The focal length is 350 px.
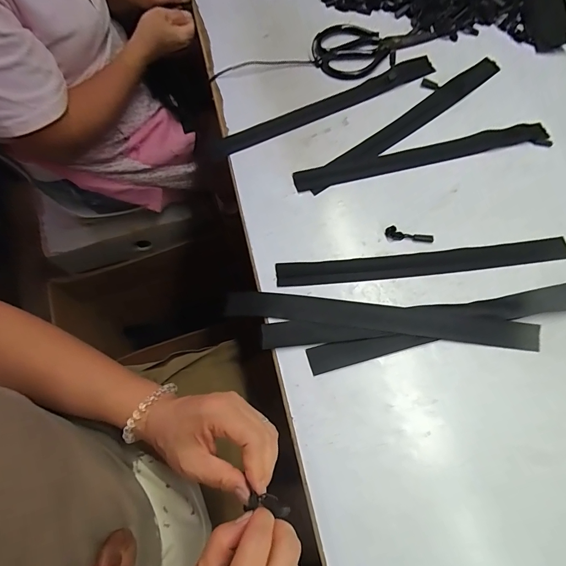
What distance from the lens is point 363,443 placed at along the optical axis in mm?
335

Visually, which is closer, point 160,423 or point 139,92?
point 160,423

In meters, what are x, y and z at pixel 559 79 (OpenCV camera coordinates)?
(0.408, -0.293, 0.523)

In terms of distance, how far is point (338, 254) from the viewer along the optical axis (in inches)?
16.80

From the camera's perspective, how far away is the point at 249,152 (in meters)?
0.505

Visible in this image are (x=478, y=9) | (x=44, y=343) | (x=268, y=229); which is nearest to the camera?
(x=44, y=343)

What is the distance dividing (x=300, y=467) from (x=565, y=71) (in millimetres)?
665

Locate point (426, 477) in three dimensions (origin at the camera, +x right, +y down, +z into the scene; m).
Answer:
(0.143, 0.194, 0.315)

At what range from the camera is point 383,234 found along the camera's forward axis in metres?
0.433

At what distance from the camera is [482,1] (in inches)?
22.86

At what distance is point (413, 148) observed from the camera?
1.615ft

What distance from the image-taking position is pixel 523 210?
44.6cm

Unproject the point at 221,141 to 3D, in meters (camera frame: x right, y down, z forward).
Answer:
(-0.108, -0.252, 0.693)

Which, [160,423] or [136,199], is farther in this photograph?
[136,199]

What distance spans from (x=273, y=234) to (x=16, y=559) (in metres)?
0.363

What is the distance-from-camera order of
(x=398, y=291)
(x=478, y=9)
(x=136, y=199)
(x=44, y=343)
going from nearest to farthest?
(x=44, y=343) < (x=398, y=291) < (x=478, y=9) < (x=136, y=199)

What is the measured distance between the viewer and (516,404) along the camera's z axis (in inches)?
13.27

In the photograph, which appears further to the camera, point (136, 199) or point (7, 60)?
point (136, 199)

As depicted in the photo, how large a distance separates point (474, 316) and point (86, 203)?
30.22 inches

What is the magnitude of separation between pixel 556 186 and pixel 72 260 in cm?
90.2

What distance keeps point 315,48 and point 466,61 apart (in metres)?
0.225

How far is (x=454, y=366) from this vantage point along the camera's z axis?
1.174 ft

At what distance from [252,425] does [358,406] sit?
135 mm
